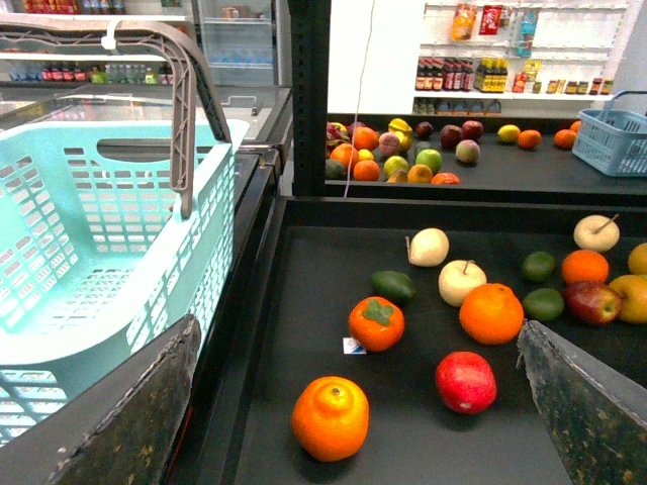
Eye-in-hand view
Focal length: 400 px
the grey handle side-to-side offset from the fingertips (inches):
4.0 to the left
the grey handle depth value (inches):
10.4
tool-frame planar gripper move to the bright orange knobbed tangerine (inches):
0.0 to the left, 12.8 down
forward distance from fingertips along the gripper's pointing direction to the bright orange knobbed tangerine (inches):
8.6
